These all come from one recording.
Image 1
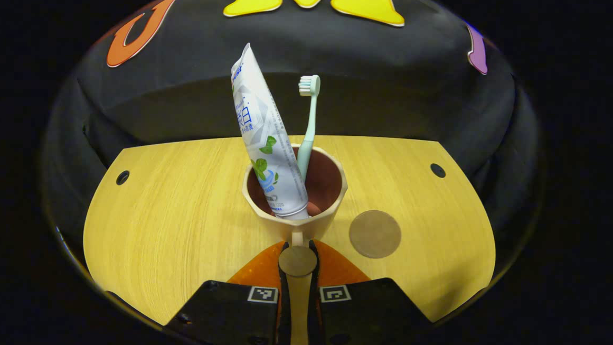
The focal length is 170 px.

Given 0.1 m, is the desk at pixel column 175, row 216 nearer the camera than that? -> no
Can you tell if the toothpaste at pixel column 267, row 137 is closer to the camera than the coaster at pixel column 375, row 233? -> yes
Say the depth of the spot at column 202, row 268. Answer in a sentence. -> Relative to the camera, the spot at column 202, row 268 sits at a depth of 0.165 m.
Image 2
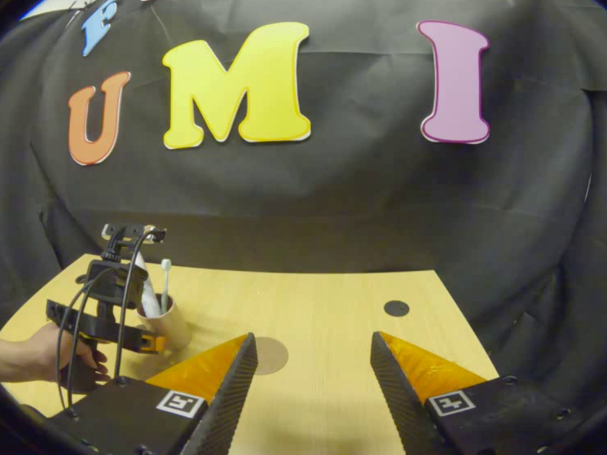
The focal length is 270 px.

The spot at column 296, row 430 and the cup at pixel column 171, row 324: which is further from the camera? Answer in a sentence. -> Of the spot at column 296, row 430 and the cup at pixel column 171, row 324, the more distant from the viewpoint is the cup at pixel column 171, row 324.
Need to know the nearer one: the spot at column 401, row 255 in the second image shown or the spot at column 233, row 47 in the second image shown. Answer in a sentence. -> Out of the spot at column 401, row 255 in the second image shown and the spot at column 233, row 47 in the second image shown, closest to the camera is the spot at column 233, row 47 in the second image shown.
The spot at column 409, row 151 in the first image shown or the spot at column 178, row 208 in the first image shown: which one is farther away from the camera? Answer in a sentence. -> Looking at the spot at column 409, row 151 in the first image shown and the spot at column 178, row 208 in the first image shown, the one further back is the spot at column 409, row 151 in the first image shown.
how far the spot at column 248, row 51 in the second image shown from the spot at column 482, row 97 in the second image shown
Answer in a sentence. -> The segment joining the spot at column 248, row 51 in the second image shown and the spot at column 482, row 97 in the second image shown has a length of 0.500 m.
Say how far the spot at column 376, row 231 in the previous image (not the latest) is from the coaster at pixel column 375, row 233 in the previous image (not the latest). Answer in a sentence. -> Between the spot at column 376, row 231 in the previous image (not the latest) and the coaster at pixel column 375, row 233 in the previous image (not the latest), the distance is 0.005 m.
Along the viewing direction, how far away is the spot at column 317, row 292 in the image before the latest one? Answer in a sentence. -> The photo places the spot at column 317, row 292 in the image before the latest one at a depth of 0.061 m.
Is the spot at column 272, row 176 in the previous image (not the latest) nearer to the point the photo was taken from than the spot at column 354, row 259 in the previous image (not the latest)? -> yes
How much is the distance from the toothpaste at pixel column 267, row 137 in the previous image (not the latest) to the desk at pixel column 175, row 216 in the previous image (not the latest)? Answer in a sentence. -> From the toothpaste at pixel column 267, row 137 in the previous image (not the latest) to the desk at pixel column 175, row 216 in the previous image (not the latest) it is 0.253 m.
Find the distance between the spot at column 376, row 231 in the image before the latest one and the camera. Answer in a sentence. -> The spot at column 376, row 231 in the image before the latest one is at a depth of 0.231 m.
